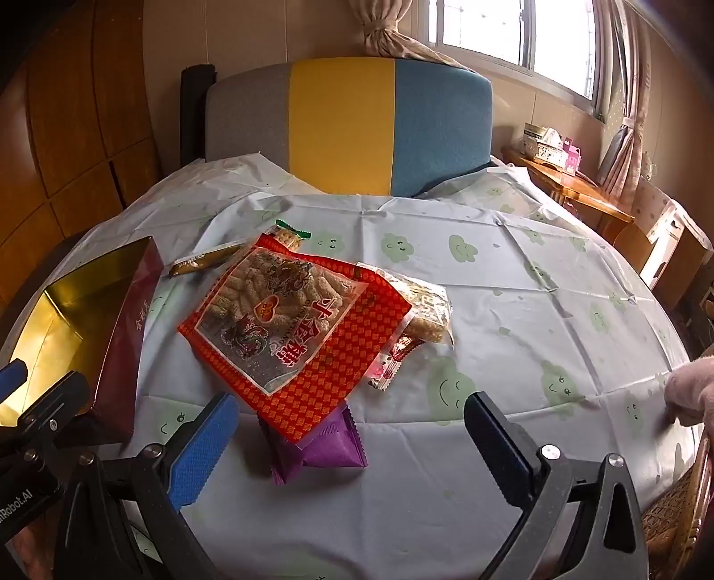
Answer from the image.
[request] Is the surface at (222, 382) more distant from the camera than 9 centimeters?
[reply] yes
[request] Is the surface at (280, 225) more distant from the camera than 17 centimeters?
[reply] yes
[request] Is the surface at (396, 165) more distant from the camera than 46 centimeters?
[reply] yes
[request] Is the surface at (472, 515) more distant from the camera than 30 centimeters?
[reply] no
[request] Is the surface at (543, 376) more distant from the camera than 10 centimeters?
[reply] yes
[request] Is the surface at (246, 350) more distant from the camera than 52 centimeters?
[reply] no
